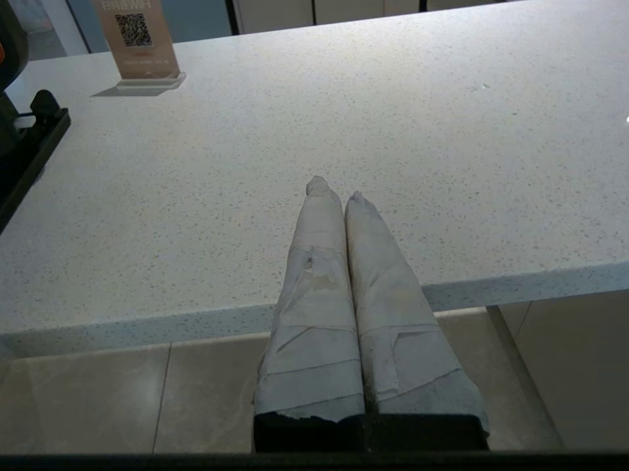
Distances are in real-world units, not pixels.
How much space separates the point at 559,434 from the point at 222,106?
3.348ft

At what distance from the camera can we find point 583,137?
440mm

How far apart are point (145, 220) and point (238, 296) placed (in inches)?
5.59

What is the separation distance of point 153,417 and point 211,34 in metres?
1.50

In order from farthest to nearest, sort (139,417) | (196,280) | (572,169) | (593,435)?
(139,417)
(593,435)
(572,169)
(196,280)

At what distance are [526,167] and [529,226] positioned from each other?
0.272 feet

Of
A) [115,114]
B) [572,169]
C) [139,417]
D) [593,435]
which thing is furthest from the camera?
[139,417]

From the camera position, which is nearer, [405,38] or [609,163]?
[609,163]

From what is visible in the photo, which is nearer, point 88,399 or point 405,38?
point 405,38

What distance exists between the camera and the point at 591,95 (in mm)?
498

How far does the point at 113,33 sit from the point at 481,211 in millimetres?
552

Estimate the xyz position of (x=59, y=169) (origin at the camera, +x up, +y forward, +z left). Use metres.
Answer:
(0.077, 0.481, 0.295)

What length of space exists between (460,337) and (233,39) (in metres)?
1.02

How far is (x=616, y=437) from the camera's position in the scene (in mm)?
761

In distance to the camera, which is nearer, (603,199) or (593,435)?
(603,199)

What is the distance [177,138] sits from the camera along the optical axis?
507mm

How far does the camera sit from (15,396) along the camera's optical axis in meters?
1.24

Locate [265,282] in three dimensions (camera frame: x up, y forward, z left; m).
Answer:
(-0.037, 0.334, 0.039)

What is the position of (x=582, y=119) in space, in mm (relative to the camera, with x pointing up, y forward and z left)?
(127, 464, -293)

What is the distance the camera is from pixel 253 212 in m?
0.40

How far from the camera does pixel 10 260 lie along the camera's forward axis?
0.38 metres

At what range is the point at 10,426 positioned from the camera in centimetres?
117.7

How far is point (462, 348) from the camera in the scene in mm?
1234
